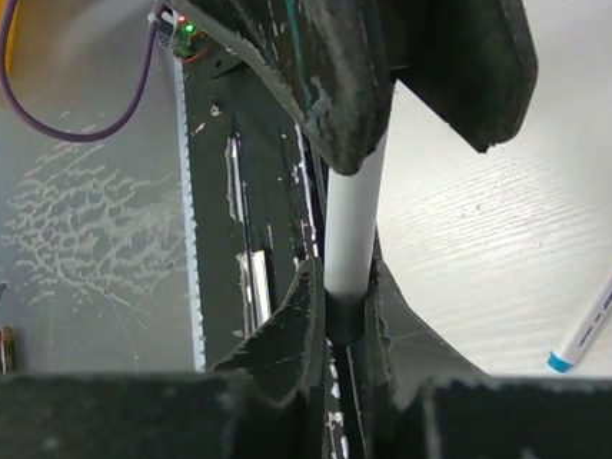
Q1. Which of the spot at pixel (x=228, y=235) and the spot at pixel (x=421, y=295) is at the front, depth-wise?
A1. The spot at pixel (x=421, y=295), by the look of it.

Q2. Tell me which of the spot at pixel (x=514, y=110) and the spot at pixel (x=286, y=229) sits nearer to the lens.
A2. Closer: the spot at pixel (x=514, y=110)

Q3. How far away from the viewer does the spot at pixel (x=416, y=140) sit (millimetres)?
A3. Approximately 352 millimetres.

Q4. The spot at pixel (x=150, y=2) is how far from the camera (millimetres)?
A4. The spot at pixel (x=150, y=2) sits about 554 millimetres away.

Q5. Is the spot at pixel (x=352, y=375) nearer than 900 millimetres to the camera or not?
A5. Yes.

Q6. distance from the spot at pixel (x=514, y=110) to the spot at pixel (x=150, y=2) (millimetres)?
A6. 562 millimetres

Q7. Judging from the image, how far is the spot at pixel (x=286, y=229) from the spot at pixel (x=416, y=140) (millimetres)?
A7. Best guess: 114 millimetres.

